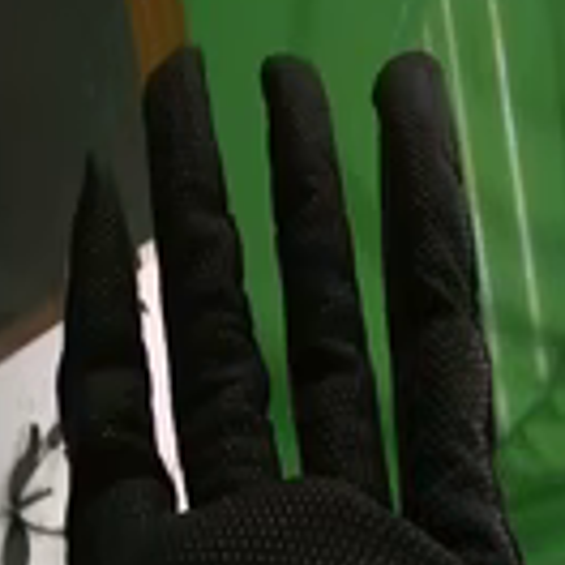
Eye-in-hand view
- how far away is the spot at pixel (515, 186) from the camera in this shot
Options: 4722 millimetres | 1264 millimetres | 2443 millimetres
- 1264 millimetres
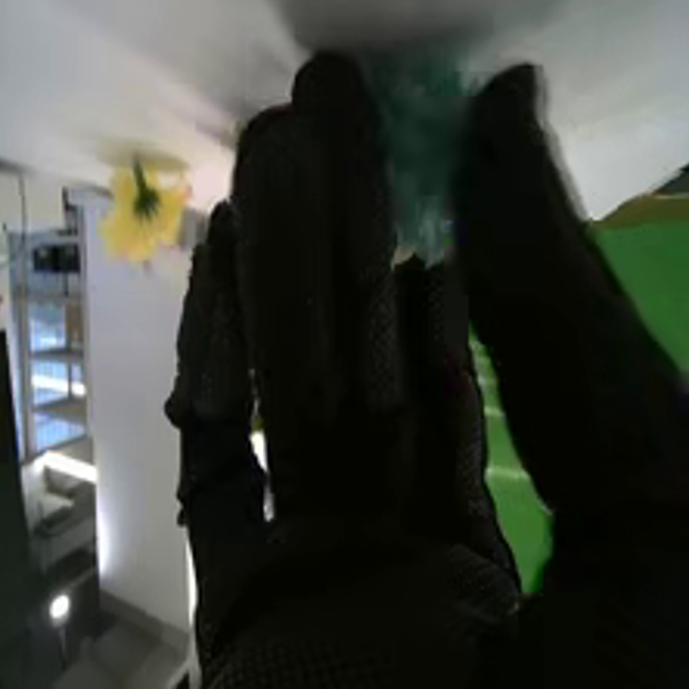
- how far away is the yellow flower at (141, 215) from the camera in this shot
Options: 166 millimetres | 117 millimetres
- 166 millimetres
